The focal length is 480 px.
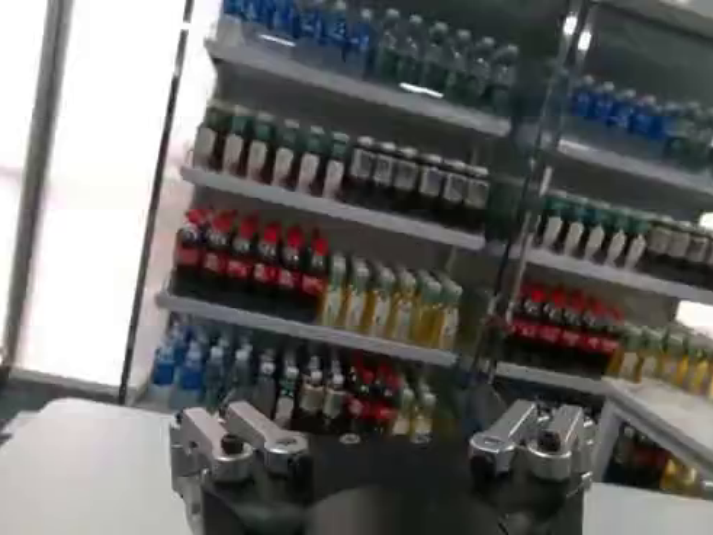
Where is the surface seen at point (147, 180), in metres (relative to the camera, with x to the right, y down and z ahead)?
(-0.815, -0.336, 1.849)

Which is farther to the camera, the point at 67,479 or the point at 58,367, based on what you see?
the point at 58,367

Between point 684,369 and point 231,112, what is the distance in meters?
1.624

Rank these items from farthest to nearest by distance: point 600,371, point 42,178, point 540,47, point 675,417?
1. point 42,178
2. point 600,371
3. point 540,47
4. point 675,417

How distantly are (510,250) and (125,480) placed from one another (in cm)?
108.7

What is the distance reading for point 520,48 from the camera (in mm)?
1451

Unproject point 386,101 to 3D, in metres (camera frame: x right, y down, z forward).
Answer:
(0.085, -0.466, 1.353)

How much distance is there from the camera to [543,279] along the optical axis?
69.60 inches

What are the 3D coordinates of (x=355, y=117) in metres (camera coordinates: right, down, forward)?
(-0.005, -0.497, 1.592)

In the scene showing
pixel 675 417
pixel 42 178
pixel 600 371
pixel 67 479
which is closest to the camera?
pixel 67 479

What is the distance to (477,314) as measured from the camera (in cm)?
139.9

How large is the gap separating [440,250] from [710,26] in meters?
0.976

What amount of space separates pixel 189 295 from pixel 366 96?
741mm

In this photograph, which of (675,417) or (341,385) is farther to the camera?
(341,385)

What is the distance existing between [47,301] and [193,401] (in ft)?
3.127

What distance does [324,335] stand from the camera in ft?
4.485

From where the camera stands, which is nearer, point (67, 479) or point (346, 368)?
point (67, 479)

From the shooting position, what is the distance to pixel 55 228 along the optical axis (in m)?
1.839

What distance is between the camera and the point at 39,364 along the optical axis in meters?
1.909

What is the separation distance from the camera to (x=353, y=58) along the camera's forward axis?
4.518ft

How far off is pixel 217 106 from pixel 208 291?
0.512m

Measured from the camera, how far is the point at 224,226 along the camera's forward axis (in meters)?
1.382

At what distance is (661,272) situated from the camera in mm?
1582
